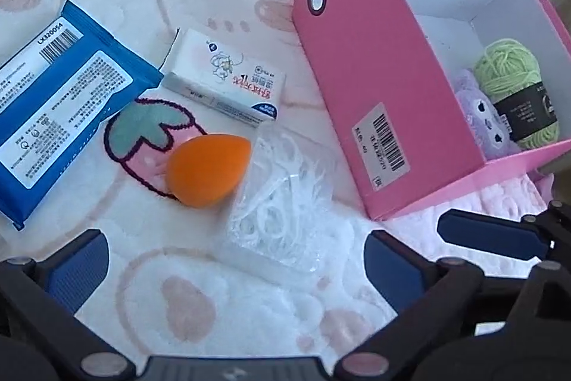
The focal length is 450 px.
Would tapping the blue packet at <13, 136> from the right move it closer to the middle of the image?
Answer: no
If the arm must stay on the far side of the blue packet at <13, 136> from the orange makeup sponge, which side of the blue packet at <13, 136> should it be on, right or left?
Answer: left
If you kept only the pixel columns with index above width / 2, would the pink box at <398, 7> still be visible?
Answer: yes
